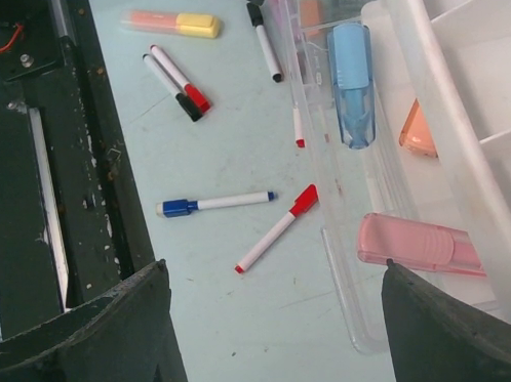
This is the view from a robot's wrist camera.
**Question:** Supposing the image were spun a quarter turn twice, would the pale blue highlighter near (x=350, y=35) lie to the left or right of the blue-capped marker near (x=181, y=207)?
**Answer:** Left

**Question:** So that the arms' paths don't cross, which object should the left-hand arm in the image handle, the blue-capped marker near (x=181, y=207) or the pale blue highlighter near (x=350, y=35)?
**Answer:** The blue-capped marker

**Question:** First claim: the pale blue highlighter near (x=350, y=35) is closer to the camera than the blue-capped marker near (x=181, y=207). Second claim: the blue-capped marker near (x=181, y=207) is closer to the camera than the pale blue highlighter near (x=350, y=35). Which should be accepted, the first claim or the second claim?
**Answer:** The first claim

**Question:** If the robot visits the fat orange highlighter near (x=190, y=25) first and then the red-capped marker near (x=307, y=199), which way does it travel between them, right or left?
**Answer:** Right

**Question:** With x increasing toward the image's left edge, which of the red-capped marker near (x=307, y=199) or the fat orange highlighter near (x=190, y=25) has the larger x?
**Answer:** The fat orange highlighter

